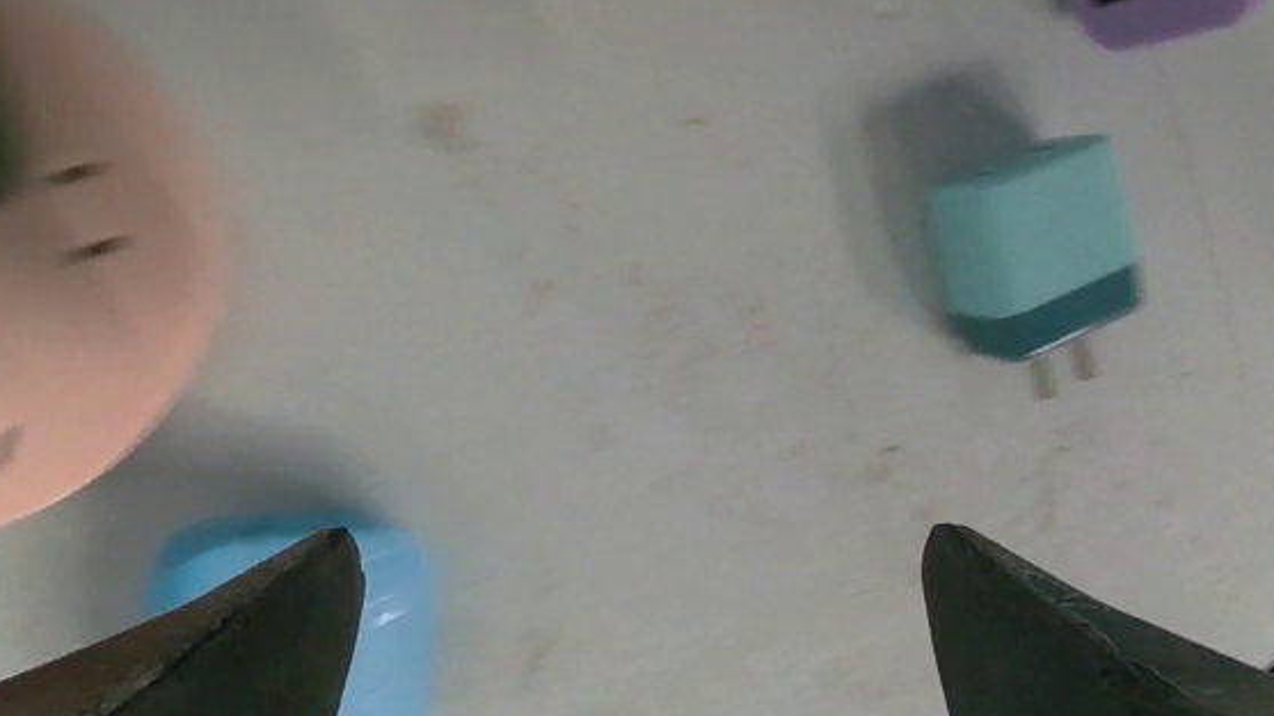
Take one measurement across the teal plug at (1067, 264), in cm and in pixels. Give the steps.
Actual size ≈ 4.5 cm
Edge pixels: (947, 297), (1137, 246)
Size in pixels = √((1137 − 947)² + (297 − 246)²) = 197 px
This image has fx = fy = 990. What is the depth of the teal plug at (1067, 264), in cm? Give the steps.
Distance from the camera = focal length × actual size ÷ size in pixels = 990 × 4.5 ÷ 197 = 22.6 cm
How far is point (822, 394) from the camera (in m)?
0.25
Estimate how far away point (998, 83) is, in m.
0.24
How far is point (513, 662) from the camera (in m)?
0.24
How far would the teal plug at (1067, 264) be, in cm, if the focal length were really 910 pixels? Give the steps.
Distance from the camera = focal length × actual size ÷ size in pixels = 910 × 4.5 ÷ 197 = 20.8 cm
